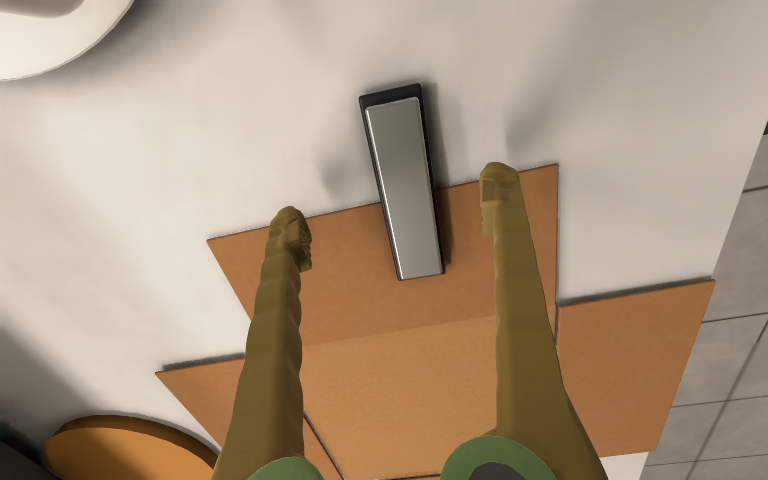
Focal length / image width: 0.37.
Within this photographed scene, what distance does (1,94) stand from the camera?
170 mm

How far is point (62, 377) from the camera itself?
28.9 centimetres

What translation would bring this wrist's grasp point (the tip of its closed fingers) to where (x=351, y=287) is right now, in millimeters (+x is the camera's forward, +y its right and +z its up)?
(54, -28, -55)

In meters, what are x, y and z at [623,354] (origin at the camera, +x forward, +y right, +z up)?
(0.256, 0.201, -0.096)

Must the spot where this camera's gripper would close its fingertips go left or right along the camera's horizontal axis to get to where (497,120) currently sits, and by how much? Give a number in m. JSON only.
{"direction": "right", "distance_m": 0.061}

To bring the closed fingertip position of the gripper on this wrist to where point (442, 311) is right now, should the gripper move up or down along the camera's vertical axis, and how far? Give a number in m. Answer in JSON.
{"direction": "down", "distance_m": 0.075}

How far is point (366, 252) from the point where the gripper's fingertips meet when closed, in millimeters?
52

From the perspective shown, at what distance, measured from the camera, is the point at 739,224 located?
1065mm

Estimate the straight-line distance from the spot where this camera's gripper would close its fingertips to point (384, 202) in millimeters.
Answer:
9

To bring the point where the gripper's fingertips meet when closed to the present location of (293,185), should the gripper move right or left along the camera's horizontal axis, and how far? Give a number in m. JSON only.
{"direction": "left", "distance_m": 0.061}

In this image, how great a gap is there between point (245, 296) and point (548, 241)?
0.728 feet

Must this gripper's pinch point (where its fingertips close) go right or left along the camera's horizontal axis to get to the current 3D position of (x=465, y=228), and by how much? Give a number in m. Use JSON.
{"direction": "right", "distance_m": 0.050}

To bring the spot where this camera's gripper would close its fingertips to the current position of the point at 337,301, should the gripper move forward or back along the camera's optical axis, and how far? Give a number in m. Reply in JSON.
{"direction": "forward", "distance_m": 0.060}

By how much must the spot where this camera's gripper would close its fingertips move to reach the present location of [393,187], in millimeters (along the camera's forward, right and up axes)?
(2, 2, 10)

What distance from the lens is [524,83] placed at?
0.164m

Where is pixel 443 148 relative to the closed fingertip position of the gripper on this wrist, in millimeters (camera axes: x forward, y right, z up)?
(9, 32, 35)

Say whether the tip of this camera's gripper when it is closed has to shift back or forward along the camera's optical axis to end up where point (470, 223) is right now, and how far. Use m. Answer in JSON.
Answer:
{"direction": "forward", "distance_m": 0.028}

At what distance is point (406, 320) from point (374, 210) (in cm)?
9.5

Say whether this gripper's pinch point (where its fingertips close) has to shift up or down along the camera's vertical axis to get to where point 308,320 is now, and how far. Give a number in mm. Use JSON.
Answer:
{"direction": "down", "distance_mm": 84}

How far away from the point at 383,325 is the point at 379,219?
92 mm
